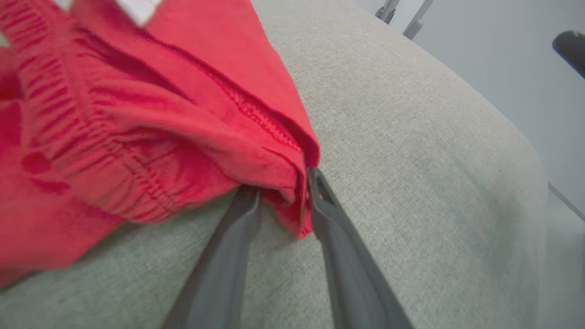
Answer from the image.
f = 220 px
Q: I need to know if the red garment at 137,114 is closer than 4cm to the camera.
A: No.
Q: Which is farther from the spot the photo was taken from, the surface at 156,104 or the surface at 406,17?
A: The surface at 406,17, I'd say.
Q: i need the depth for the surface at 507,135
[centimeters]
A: Approximately 29.8cm.
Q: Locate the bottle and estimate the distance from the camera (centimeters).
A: I don't see the bottle anywhere in the frame.
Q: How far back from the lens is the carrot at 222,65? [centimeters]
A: I can't find the carrot in this picture.
